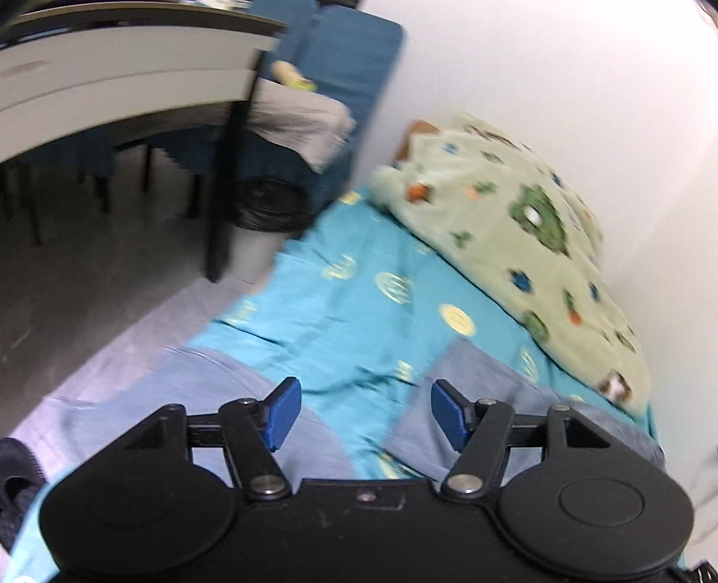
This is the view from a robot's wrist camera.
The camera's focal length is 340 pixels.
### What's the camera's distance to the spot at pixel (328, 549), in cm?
The z-distance from the camera to the spot at pixel (328, 549) is 4.3 centimetres.

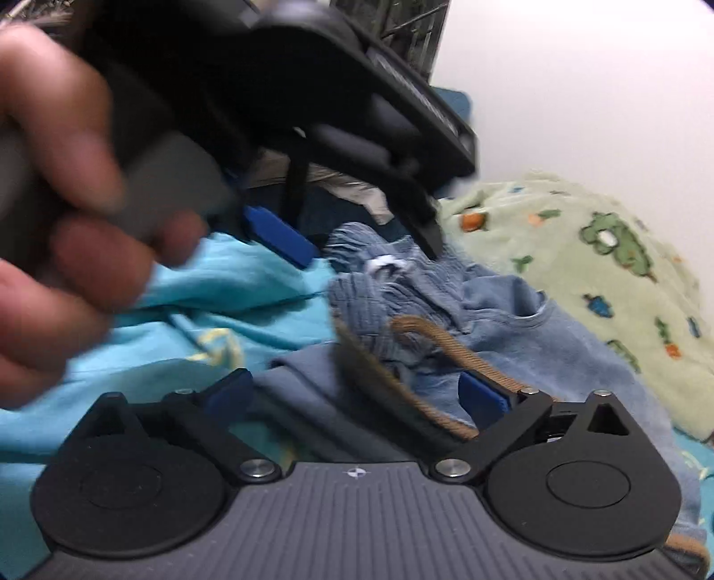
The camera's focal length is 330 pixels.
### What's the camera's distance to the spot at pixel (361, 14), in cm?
The z-distance from the camera to the spot at pixel (361, 14) is 137.6 centimetres.

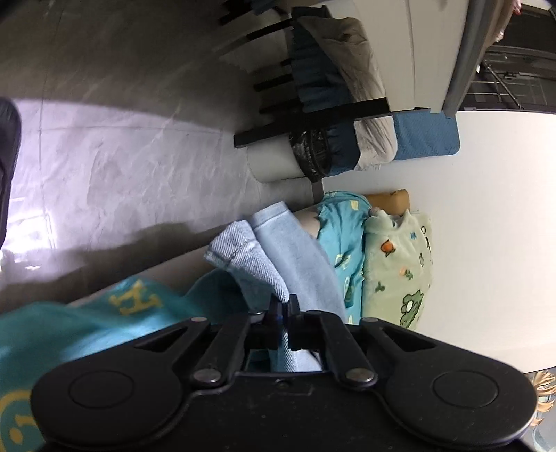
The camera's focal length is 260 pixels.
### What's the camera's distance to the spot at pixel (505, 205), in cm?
The z-distance from the camera to the spot at pixel (505, 205) is 99.3 centimetres.

